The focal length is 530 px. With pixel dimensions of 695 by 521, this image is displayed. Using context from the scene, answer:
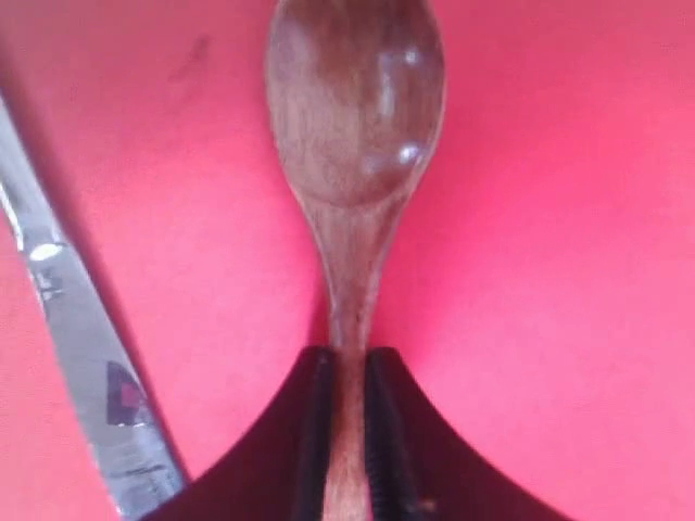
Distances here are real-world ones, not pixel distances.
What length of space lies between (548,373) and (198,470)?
8.3cm

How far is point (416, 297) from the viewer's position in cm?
12.3

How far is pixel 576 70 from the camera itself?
0.410 feet

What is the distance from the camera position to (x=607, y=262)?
12.9 cm

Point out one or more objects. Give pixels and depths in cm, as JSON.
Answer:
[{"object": "wooden spoon", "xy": [355, 121], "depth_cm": 10.7}]

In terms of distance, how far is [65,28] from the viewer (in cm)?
12.0

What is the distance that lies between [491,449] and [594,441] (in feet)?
0.080

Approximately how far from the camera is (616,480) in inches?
4.93

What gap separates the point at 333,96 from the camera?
0.108 meters

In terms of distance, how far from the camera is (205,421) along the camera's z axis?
0.393ft

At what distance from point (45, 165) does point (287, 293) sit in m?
0.060

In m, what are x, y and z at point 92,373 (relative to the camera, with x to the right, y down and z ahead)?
(-0.055, 0.029, 0.118)

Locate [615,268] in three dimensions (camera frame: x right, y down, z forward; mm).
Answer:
(65, 7, 129)

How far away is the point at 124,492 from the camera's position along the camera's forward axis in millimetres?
119

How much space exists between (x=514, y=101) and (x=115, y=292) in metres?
0.100
